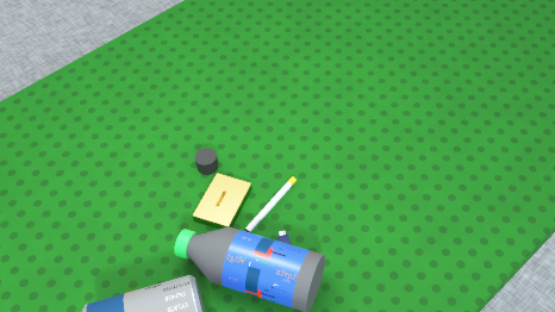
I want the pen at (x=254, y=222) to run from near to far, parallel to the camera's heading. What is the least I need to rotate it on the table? About 41 deg.
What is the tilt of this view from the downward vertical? About 39 deg.
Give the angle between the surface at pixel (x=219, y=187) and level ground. About 3 deg.
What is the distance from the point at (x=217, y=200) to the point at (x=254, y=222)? About 2 inches.
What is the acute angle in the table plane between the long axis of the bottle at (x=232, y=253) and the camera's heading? About 65 deg.
